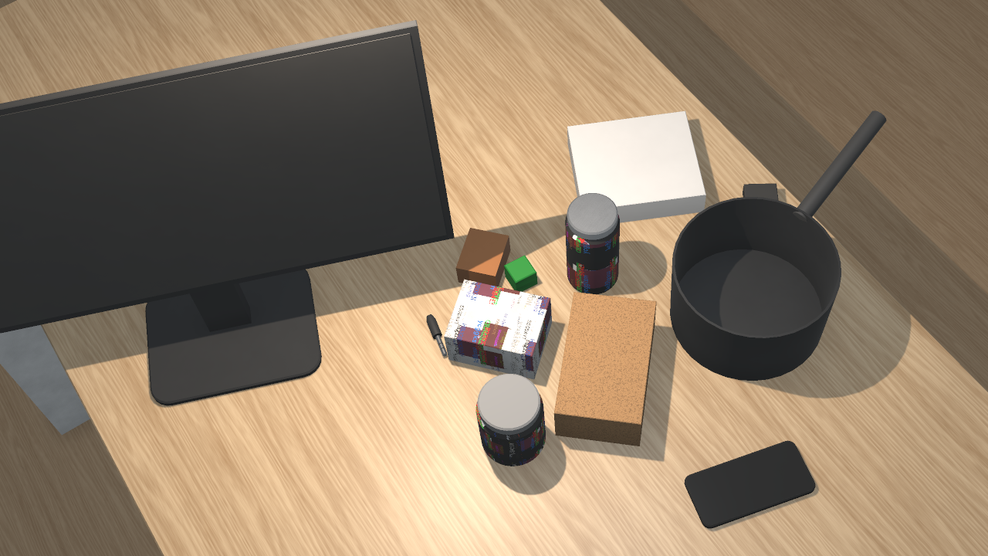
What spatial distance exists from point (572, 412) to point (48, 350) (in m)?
1.304

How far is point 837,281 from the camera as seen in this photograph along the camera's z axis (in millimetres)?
1492

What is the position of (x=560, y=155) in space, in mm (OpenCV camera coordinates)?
(93, -171, 1760)

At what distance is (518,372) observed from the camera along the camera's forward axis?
157.5cm

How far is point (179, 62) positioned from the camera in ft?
6.235

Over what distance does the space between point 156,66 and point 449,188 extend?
0.512 meters

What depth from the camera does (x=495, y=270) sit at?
1626 millimetres

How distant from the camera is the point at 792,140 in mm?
2878

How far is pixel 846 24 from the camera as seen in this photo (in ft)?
10.000

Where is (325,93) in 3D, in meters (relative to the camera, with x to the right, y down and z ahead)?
(-0.172, -0.189, 1.286)

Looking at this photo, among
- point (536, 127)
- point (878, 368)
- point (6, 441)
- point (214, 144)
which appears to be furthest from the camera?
point (6, 441)

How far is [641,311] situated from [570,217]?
0.476ft

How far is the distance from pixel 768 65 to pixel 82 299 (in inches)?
77.04

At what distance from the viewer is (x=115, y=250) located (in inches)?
56.50

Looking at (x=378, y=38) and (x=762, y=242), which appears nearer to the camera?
(x=378, y=38)

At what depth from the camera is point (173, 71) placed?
1.223 m

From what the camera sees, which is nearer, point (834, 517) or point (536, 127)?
point (834, 517)
